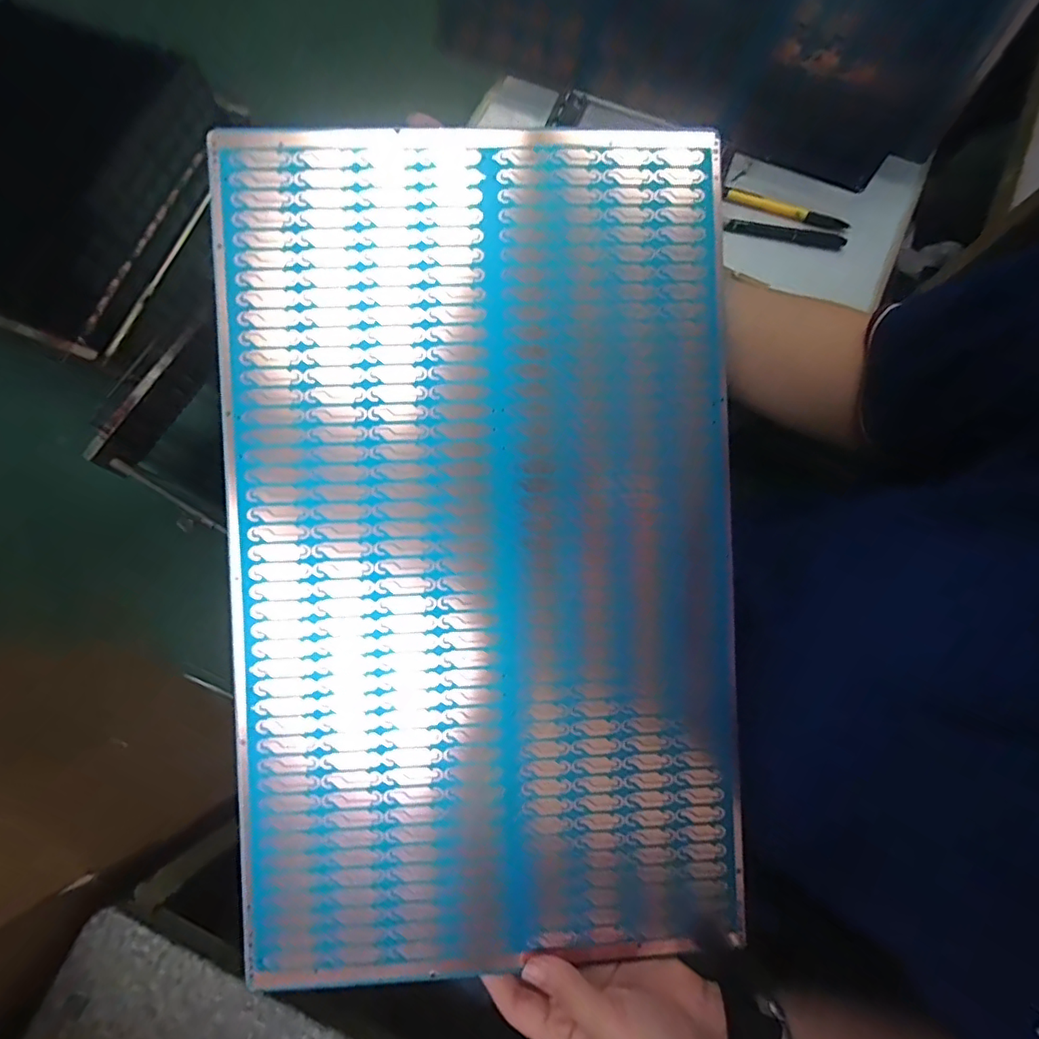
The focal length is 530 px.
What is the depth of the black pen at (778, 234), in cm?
54.7
